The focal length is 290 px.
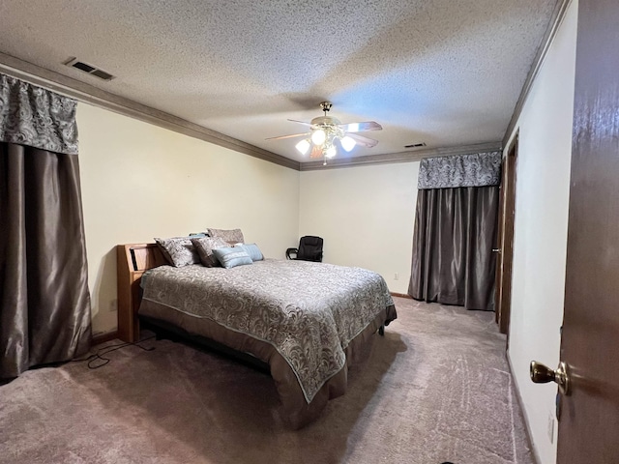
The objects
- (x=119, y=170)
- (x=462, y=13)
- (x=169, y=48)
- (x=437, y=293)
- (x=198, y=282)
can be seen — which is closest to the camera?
(x=462, y=13)

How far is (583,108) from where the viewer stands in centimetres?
66

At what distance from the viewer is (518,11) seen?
159 cm

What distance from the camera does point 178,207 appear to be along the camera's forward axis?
11.8 ft

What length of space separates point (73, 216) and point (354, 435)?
280 cm

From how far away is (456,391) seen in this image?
2.19m

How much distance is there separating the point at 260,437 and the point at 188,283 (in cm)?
135

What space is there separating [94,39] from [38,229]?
5.03ft

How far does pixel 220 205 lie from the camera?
414 cm

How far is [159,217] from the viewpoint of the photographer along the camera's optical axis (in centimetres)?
338

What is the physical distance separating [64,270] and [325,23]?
281 centimetres

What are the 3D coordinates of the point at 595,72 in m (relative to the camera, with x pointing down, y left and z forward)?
(-0.32, -0.58, 0.60)

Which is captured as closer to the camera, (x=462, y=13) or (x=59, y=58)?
(x=462, y=13)

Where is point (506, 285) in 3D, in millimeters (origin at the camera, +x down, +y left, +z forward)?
(592, -2171, 3250)

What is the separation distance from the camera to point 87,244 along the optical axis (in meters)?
2.80

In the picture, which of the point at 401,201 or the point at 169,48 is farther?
the point at 401,201

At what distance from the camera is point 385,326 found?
3342 millimetres

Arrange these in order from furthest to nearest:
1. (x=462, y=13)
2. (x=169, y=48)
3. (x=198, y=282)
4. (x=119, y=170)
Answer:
1. (x=119, y=170)
2. (x=198, y=282)
3. (x=169, y=48)
4. (x=462, y=13)

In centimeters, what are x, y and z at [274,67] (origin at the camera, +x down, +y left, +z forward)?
(-125, 27, 224)

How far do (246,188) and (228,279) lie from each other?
2.38 meters

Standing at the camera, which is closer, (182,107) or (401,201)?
(182,107)

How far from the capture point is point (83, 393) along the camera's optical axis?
208 centimetres

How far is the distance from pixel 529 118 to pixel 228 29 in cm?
220
